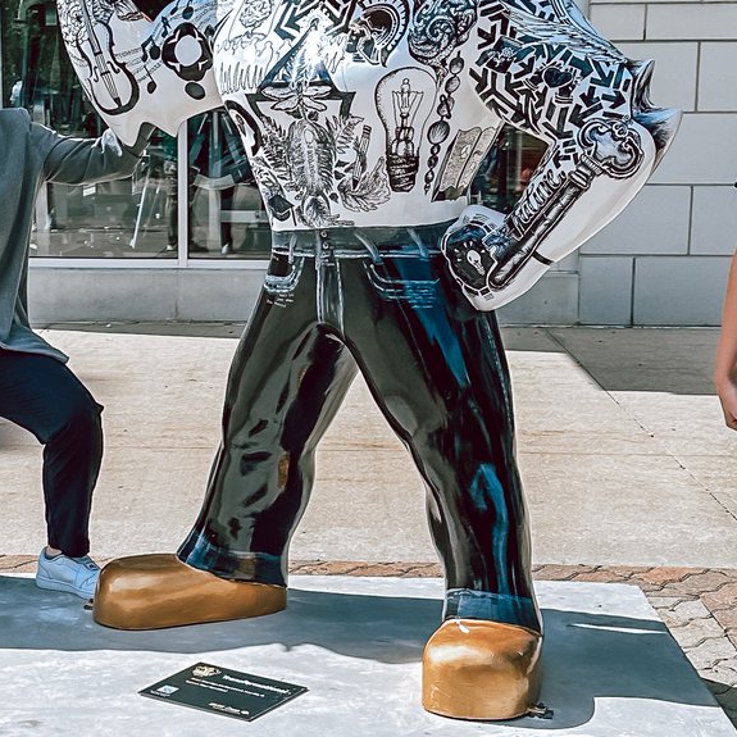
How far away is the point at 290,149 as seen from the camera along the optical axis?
121 inches

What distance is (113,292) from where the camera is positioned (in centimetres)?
890

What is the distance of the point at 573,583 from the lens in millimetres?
3878

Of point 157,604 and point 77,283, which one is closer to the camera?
point 157,604

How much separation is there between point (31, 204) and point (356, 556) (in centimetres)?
168

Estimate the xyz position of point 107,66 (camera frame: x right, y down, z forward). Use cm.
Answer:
(-57, -66, 324)

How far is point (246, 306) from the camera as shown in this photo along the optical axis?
896 cm

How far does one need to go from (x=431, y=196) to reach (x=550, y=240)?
0.93ft

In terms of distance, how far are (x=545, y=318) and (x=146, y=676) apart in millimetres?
6154

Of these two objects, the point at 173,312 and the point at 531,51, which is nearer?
the point at 531,51

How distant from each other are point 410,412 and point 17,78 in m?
6.41

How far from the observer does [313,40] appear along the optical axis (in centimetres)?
302

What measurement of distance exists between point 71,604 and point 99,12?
4.42 ft

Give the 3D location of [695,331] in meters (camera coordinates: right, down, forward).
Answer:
(1.86, -0.22, 8.74)

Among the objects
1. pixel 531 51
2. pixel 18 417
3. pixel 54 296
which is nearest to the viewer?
pixel 531 51

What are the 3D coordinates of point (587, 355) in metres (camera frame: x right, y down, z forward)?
(1.16, -0.07, 8.11)

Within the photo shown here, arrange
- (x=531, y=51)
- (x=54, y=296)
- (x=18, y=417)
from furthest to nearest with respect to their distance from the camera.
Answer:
(x=54, y=296) → (x=18, y=417) → (x=531, y=51)

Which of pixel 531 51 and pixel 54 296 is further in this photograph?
pixel 54 296

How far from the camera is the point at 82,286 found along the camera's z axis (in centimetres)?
887

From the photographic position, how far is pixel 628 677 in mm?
3188

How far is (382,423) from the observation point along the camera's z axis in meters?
6.64

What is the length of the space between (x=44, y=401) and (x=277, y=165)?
0.93m

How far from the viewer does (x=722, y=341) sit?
3121mm
